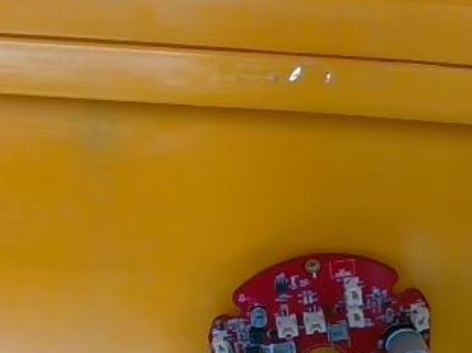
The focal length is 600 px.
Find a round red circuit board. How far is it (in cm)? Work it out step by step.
Location: (319, 338)
Opposite edges: (210, 333), (428, 346)
Apparent span = √((428 - 210)² + (346 - 333)²) = 218 px
Actual span ≈ 8.9 cm
Depth = focal length · actual span / apparent span = 600 · 8.9 / 218 = 24.5 cm
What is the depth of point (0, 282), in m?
0.250
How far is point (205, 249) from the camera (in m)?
0.246
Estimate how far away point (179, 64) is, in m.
0.160
